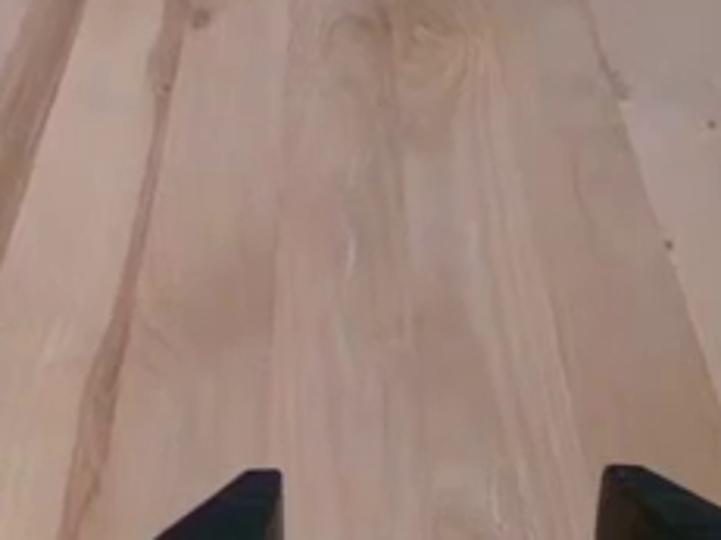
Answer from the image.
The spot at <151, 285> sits 34.2cm from the camera.
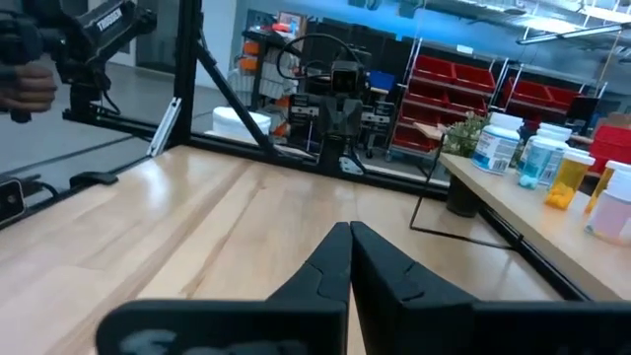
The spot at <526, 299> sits 44.1cm from the camera.
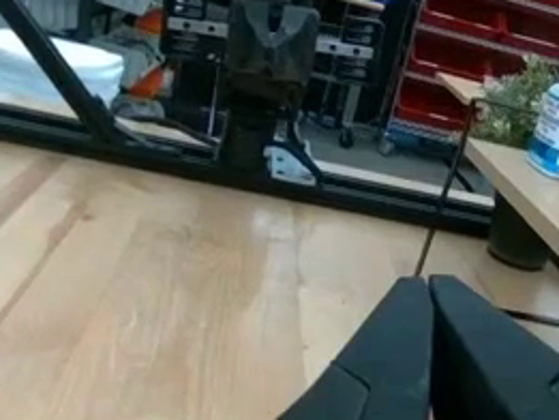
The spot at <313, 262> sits 62.4cm from the camera.
